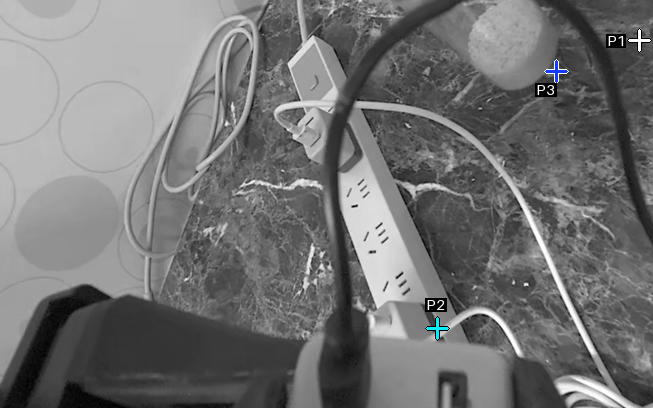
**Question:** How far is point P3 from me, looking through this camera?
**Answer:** About 35.4 cm.

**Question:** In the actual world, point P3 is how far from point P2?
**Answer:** Close to 19.6 cm.

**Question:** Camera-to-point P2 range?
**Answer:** About 35.6 cm.

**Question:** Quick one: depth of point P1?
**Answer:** Close to 31.3 cm.

